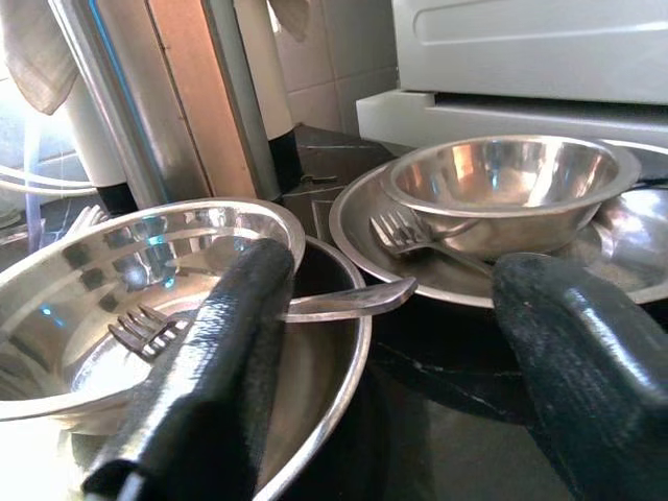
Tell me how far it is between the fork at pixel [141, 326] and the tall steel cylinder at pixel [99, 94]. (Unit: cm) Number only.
17.8
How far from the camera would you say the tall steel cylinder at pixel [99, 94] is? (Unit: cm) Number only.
27.9
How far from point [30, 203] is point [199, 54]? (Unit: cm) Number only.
27.7
